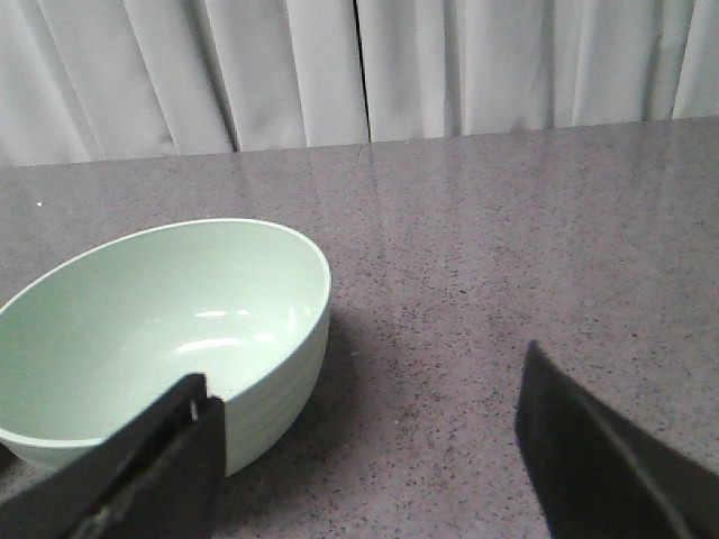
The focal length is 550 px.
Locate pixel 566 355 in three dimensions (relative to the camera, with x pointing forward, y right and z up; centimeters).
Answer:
(37.8, 14.3, -6.7)

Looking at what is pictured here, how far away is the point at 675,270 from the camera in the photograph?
442 millimetres

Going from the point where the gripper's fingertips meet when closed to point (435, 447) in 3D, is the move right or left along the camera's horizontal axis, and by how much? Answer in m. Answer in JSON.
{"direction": "right", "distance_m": 0.044}

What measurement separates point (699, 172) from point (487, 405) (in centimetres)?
39.7

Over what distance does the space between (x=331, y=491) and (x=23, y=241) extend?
51.2cm

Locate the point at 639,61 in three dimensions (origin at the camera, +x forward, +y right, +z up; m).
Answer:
(0.671, 0.341, 0.235)

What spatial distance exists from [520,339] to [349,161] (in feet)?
1.289

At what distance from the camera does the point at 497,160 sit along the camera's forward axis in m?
0.666

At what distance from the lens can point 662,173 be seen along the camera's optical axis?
0.584m

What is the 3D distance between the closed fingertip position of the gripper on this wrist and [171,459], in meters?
0.042

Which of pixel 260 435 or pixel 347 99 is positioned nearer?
pixel 260 435

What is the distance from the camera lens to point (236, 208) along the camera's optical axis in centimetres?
64.2

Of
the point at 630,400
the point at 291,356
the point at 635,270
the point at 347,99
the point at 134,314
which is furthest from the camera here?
the point at 347,99

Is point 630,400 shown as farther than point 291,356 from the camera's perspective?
Yes

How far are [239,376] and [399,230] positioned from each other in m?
0.237

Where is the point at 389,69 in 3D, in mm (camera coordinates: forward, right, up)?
(718, 43, 243)

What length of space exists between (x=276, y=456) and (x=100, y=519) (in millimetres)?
282

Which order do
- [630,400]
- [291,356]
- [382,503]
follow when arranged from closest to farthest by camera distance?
[291,356], [382,503], [630,400]

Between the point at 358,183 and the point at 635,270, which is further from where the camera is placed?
the point at 358,183

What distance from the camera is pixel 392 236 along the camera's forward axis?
54.2cm

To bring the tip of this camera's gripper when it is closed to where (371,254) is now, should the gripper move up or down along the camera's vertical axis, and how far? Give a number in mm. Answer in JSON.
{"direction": "up", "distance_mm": 34}

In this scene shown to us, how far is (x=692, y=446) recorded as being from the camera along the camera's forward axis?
308 mm

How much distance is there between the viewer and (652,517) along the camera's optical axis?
0.215ft

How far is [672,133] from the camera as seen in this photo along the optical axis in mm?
667

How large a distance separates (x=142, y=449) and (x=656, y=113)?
2.552 feet

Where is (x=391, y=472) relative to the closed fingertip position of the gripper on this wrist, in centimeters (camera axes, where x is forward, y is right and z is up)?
(20.0, 1.7, -9.1)

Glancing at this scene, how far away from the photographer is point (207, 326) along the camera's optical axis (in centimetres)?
40.8
